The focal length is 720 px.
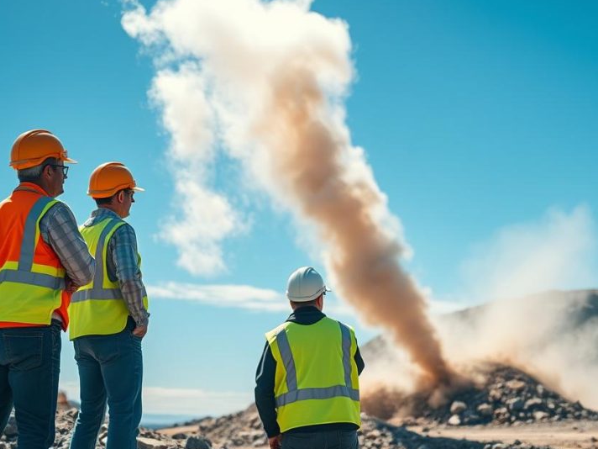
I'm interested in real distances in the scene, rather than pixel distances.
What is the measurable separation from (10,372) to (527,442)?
1527 centimetres

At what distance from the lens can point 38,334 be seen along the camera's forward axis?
12.8 ft

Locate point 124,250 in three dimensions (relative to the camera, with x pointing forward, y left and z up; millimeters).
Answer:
(4612, 1113, -170)

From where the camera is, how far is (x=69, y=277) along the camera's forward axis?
4.15 meters

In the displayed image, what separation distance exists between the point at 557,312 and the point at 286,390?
164ft

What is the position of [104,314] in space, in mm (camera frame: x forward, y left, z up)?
(4598, 1238, -576)

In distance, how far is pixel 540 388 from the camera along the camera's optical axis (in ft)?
90.0

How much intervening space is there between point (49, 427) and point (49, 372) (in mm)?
304

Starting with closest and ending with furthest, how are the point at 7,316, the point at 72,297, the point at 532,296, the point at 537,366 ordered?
the point at 7,316
the point at 72,297
the point at 537,366
the point at 532,296

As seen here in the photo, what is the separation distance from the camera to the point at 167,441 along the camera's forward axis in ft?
27.8

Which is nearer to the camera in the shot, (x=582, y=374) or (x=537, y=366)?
(x=537, y=366)

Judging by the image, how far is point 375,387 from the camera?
101ft

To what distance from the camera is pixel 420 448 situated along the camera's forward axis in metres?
16.8

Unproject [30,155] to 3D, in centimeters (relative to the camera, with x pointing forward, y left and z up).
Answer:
(425, 157, 40)

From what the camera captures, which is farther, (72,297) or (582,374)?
(582,374)

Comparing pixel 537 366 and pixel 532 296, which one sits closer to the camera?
pixel 537 366

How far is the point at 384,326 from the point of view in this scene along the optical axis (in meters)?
31.4

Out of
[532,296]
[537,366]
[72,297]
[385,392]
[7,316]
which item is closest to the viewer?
[7,316]

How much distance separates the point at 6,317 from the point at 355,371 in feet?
6.43

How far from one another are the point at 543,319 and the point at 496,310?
3.80 metres

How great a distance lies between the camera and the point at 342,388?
13.2ft

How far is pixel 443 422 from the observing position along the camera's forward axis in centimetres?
2584

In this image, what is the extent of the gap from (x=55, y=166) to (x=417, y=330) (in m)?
28.3
